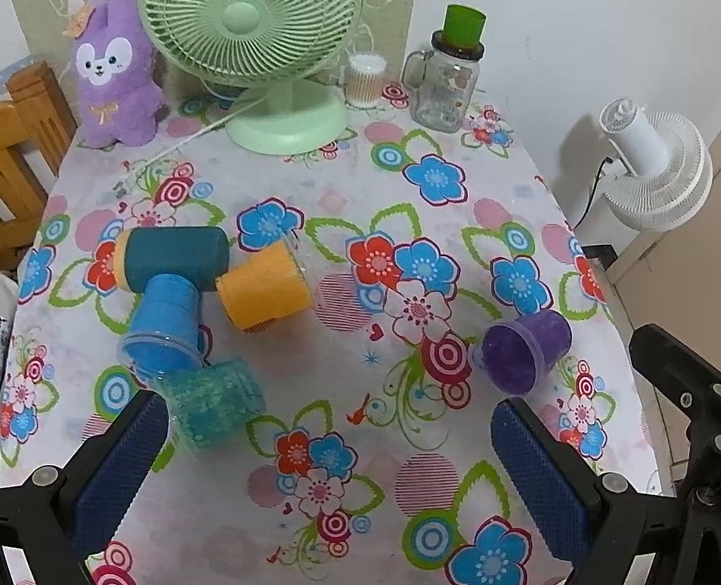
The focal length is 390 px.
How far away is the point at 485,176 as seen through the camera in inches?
19.67

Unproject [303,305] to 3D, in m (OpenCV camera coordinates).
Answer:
(-0.050, 0.012, 0.339)

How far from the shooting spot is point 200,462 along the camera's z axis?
0.293 m

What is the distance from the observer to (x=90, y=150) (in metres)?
0.456

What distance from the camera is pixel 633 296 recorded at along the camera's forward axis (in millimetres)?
1261

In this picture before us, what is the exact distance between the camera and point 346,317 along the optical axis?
0.376m

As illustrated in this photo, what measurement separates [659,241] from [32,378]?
164.3 cm

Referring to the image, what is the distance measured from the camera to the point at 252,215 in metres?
0.424

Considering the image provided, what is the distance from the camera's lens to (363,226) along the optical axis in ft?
1.418

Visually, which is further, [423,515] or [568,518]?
[423,515]

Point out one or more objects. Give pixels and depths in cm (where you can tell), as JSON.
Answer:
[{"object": "worktop", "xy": [514, 196], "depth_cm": 48.8}, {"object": "glass mug jar", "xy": [447, 85]}, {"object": "cups", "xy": [263, 288], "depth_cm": 31.8}, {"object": "green desk fan", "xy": [254, 25], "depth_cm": 27.7}, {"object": "purple plush rabbit", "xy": [114, 75], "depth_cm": 37.3}]

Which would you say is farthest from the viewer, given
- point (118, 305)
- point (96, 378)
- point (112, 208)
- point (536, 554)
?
point (112, 208)

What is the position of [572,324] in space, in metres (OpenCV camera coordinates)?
(0.245, 0.038, 0.401)

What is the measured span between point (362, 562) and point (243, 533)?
3.99 inches

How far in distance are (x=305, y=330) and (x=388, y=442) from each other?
12.9 cm

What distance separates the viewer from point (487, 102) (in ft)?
1.966

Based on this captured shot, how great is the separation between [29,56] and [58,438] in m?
0.557
